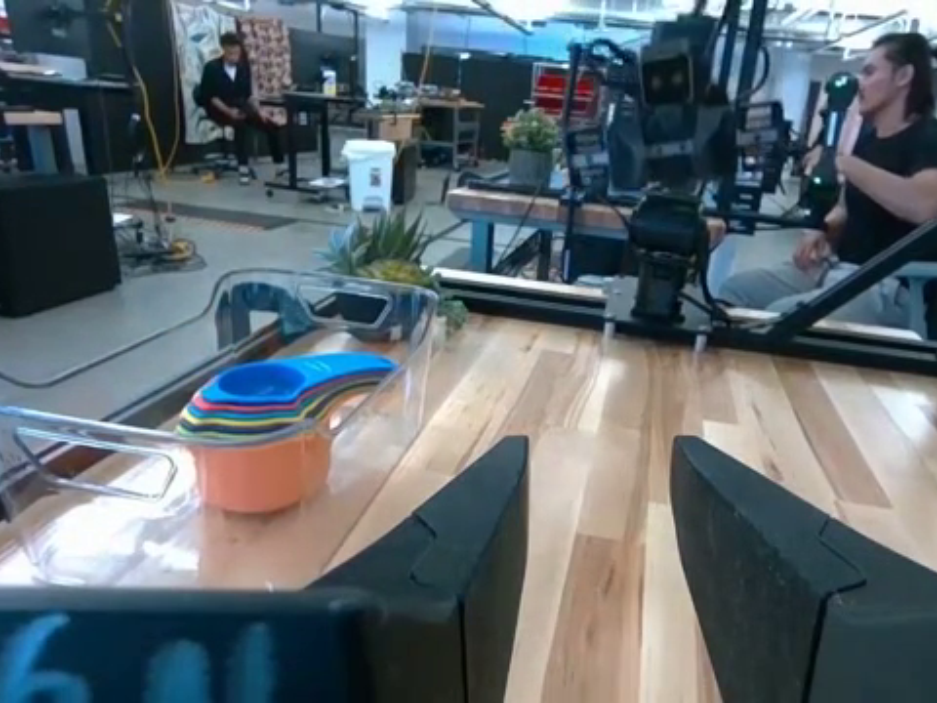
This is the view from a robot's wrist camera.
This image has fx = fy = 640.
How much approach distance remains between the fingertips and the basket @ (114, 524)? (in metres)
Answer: The basket @ (114, 524) is 0.212 metres ahead.
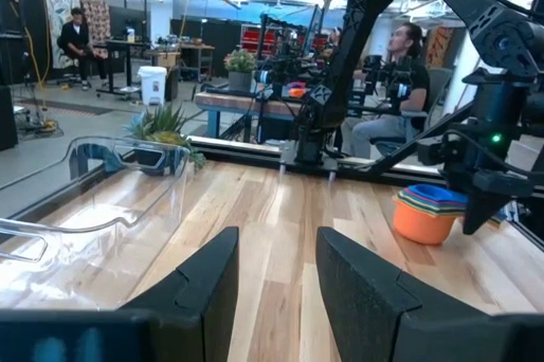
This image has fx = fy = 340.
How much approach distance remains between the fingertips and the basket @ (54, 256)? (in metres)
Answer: The basket @ (54, 256) is 0.169 metres ahead.
